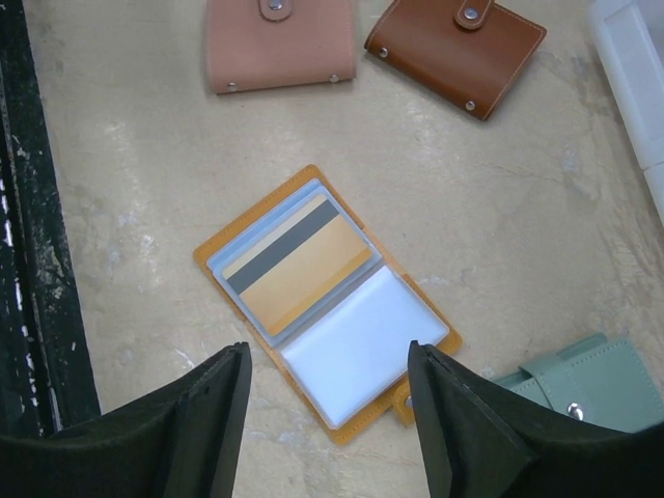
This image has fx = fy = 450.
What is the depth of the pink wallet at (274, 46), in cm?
31.5
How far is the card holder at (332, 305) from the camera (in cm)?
29.4
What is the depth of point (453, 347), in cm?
28.9
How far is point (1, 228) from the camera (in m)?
0.310
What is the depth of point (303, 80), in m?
0.322
